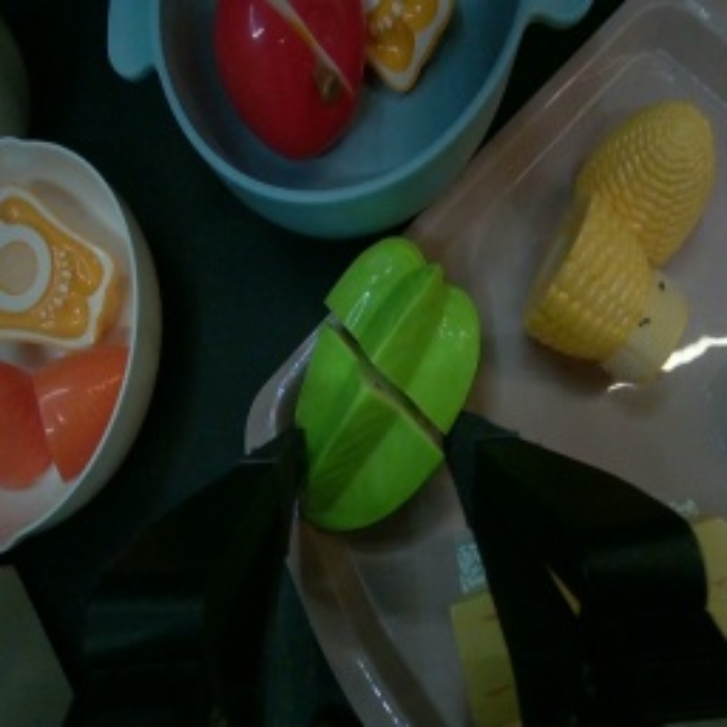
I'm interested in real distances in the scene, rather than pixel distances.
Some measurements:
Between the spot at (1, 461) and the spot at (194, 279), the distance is 9.4 cm.
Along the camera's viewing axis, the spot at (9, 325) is 17.5 cm out.
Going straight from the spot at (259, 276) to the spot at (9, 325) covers 9.9 cm.
